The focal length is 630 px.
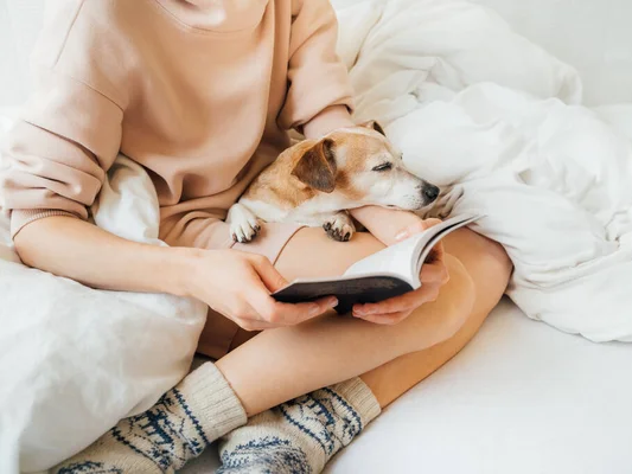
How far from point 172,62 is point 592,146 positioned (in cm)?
90

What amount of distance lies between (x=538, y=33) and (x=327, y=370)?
1401 millimetres

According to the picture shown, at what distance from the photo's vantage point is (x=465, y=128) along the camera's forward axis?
134 cm

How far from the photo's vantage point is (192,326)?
992 mm

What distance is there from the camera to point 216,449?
99 cm

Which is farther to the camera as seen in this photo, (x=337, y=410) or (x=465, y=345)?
(x=465, y=345)

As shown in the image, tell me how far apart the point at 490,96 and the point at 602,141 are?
0.28 m

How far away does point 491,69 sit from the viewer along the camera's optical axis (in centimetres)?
161

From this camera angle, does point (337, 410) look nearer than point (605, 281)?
Yes

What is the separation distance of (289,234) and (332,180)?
159 millimetres

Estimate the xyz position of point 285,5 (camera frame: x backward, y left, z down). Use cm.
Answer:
(-124, 6, -46)

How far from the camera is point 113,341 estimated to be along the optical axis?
885mm

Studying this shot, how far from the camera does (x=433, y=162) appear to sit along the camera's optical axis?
136 cm

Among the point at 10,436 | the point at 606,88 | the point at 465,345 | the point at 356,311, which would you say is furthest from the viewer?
the point at 606,88

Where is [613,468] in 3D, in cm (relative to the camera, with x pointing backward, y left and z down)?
(-91, -43, 34)

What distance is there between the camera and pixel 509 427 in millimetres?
985

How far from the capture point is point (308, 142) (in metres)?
1.31

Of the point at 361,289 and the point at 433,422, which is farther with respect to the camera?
the point at 433,422

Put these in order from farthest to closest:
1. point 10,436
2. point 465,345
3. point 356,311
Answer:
point 465,345, point 356,311, point 10,436

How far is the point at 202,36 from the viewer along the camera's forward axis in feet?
3.58

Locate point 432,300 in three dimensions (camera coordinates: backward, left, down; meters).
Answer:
(-0.99, -0.18, 0.10)

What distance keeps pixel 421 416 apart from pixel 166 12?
792 mm

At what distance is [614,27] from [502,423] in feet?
4.66
